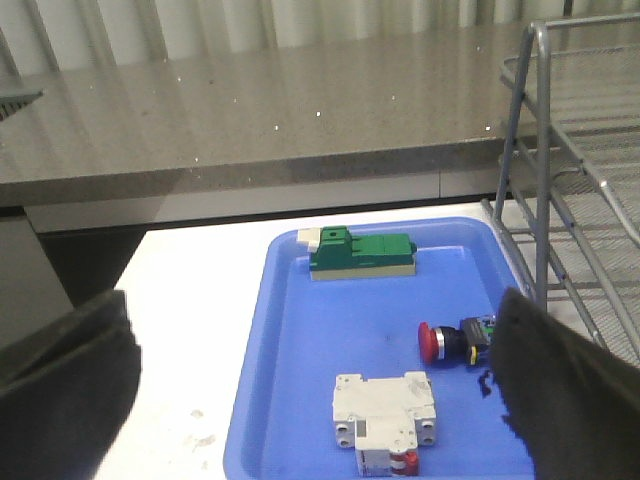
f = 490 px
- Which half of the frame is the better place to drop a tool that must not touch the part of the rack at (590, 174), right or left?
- left
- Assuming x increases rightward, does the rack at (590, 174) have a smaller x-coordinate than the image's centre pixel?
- no
